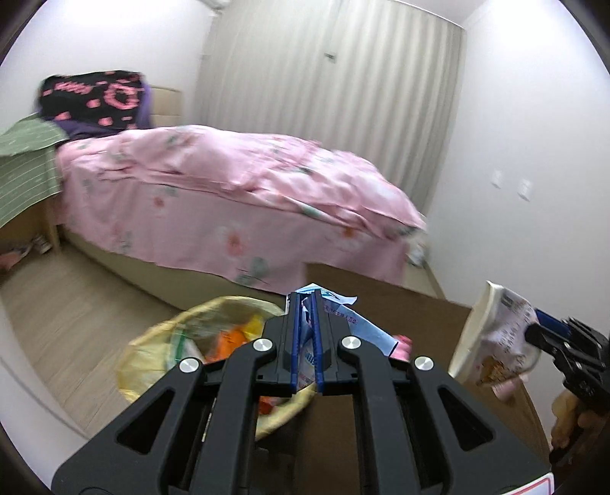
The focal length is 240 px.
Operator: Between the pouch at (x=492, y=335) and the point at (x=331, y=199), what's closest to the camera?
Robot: the pouch at (x=492, y=335)
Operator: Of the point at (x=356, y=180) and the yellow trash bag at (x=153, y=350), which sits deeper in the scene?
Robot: the point at (x=356, y=180)
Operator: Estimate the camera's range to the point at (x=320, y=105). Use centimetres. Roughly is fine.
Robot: 202 cm
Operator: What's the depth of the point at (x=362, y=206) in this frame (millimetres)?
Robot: 574 mm
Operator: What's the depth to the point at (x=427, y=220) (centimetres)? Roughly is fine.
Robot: 207 cm
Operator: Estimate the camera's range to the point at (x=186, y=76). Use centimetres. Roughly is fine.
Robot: 183 cm
